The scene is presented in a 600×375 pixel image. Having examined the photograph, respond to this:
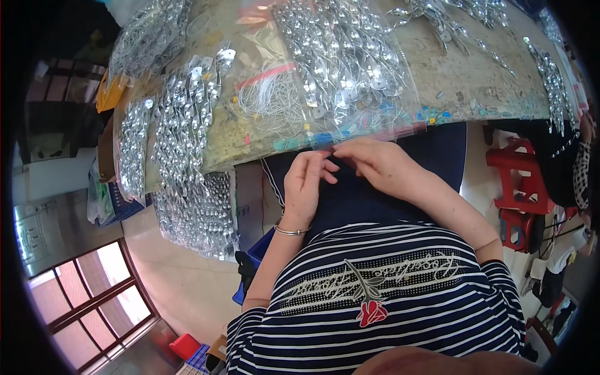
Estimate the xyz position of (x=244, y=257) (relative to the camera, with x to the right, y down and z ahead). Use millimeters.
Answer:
(-194, 219, 539)

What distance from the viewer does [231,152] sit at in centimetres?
35.3

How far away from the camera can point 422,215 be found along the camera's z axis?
258mm

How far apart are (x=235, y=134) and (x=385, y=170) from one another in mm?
275

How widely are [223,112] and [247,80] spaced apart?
80 mm

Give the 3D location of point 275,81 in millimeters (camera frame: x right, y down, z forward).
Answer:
(-61, -189, 312)

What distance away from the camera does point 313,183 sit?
0.28 metres

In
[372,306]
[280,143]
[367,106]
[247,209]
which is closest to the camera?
[372,306]

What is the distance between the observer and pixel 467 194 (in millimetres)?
798

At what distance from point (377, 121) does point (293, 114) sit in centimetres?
14.2

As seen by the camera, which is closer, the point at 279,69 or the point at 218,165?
the point at 279,69

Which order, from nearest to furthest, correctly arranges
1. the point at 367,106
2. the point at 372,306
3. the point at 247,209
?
the point at 372,306 < the point at 367,106 < the point at 247,209

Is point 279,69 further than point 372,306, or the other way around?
point 279,69

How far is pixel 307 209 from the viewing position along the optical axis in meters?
0.29

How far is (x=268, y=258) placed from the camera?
1.034 feet

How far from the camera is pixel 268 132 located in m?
0.33

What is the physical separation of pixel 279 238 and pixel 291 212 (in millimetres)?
52

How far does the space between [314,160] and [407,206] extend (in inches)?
6.50

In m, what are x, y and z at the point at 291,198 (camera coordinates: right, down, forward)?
(-0.026, 0.020, 0.289)

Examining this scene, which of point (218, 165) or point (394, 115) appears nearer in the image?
point (394, 115)

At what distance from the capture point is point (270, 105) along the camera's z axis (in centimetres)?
32.2

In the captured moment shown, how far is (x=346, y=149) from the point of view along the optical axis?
0.27 m

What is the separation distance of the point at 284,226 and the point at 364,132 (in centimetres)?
20.4
